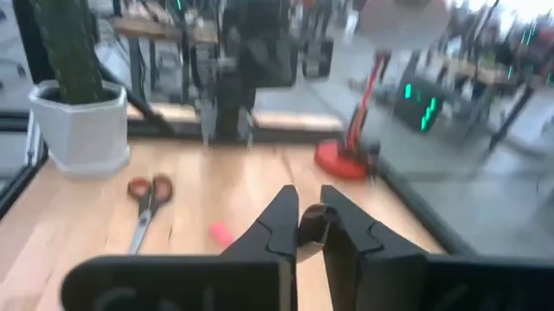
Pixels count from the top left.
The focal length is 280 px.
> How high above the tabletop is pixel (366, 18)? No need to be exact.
34 centimeters.
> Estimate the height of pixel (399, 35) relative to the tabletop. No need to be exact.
32 centimeters.
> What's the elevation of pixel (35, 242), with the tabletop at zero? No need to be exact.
0 centimeters.
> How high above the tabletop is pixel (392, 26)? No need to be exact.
33 centimeters.
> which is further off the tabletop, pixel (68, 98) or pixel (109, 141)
Pixel (68, 98).
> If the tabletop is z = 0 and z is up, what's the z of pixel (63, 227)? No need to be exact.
0 centimeters.
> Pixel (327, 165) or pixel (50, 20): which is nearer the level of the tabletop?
Pixel (327, 165).
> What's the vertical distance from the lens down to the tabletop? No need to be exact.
36 centimeters.
